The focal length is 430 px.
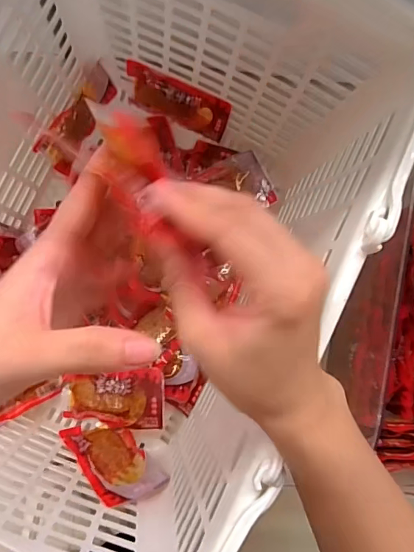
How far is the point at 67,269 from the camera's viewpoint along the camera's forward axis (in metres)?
0.208

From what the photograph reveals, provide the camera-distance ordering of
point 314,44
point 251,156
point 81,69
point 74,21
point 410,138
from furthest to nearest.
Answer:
point 251,156 → point 81,69 → point 74,21 → point 314,44 → point 410,138

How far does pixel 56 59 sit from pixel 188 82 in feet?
0.400

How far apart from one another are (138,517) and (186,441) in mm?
102

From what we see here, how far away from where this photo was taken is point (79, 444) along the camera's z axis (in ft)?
1.373

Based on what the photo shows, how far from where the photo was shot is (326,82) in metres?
0.342

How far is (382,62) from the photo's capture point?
30.0 centimetres

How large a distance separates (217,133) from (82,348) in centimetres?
35.7

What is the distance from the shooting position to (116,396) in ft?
1.424

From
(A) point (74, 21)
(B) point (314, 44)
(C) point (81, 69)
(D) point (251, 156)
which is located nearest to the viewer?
(B) point (314, 44)

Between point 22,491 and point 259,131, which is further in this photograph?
point 259,131

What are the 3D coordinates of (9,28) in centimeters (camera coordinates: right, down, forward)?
(-14.4, -18.1, 31.3)

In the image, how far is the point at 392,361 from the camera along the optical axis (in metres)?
0.421

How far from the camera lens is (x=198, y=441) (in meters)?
0.440

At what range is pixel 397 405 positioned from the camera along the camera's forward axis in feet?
1.445

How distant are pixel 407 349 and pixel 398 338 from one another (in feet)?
0.045

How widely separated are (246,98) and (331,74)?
0.092m

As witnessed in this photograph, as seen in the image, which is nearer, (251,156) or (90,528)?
(90,528)

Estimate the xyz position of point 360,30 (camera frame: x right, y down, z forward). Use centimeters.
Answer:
(10.5, -16.8, 29.2)

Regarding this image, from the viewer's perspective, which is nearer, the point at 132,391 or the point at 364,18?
the point at 364,18

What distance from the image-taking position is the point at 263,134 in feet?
1.453

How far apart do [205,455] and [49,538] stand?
0.543 ft

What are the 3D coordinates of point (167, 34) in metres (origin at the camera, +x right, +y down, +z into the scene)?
(-0.034, -0.208, 0.368)
